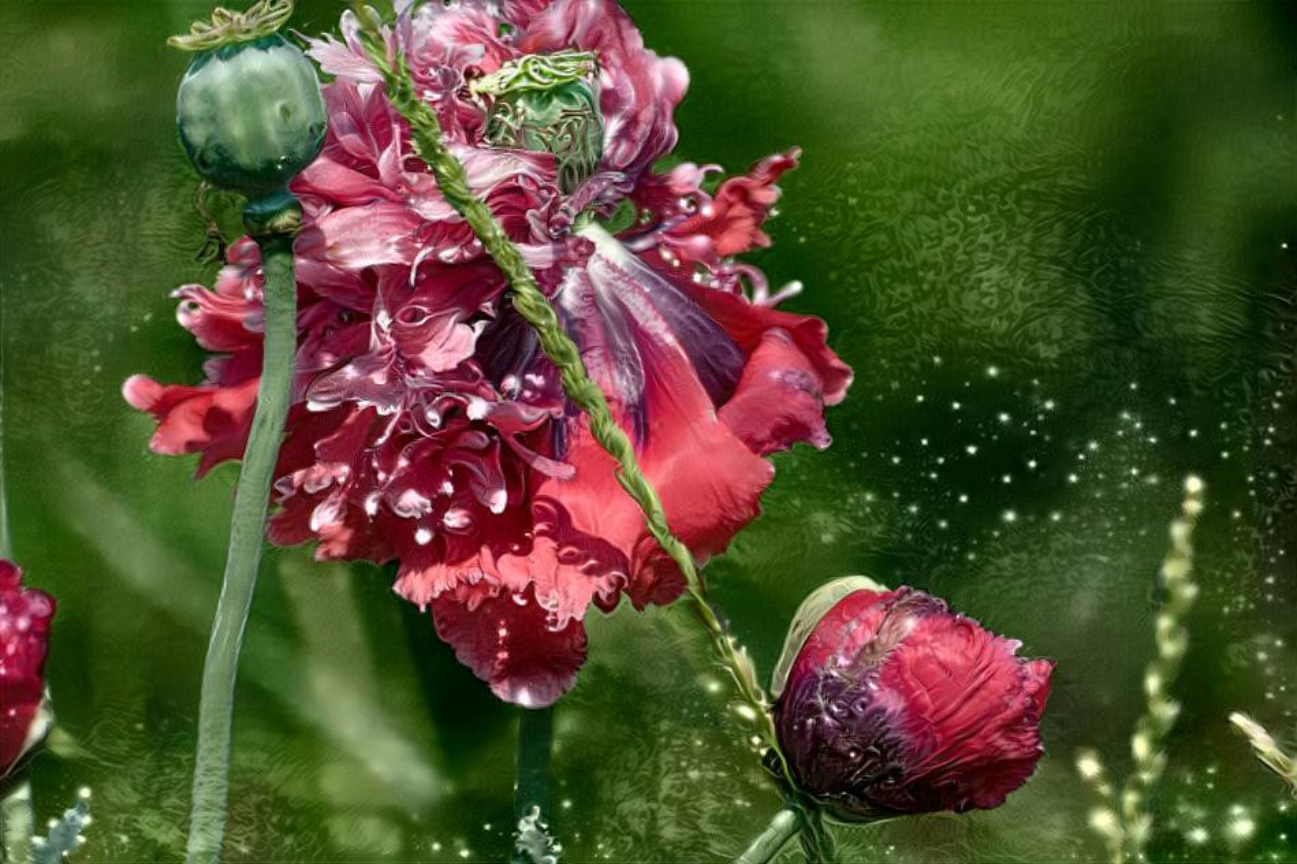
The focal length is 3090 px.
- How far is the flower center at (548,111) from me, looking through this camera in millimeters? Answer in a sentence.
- The estimated depth of the flower center at (548,111) from the camera is 634 millimeters.
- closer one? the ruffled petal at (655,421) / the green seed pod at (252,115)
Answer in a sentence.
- Between the ruffled petal at (655,421) and the green seed pod at (252,115), the lens is nearest to the green seed pod.
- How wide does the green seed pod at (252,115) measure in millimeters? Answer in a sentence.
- The physical width of the green seed pod at (252,115) comes out to 28 millimeters.
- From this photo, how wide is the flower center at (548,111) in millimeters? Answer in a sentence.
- In reality, the flower center at (548,111) is 26 millimeters wide.
